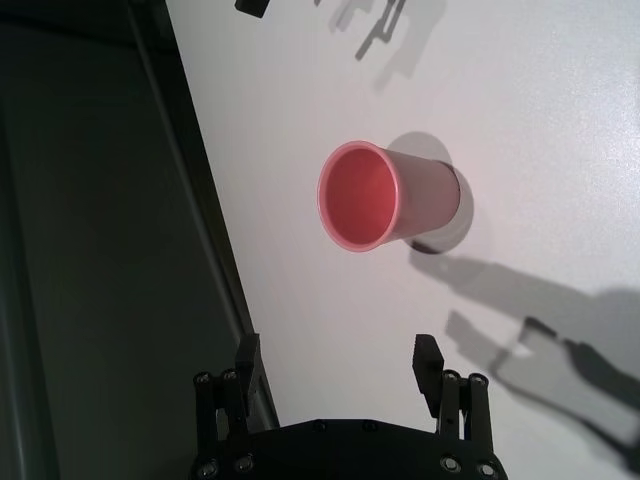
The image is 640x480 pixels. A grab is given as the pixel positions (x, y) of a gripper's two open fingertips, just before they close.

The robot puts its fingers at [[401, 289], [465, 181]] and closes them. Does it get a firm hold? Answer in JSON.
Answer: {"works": false, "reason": "slips"}

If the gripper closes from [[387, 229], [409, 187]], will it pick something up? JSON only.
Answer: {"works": false, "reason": "too_narrow"}

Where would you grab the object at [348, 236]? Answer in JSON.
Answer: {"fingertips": [[382, 263], [384, 126]]}

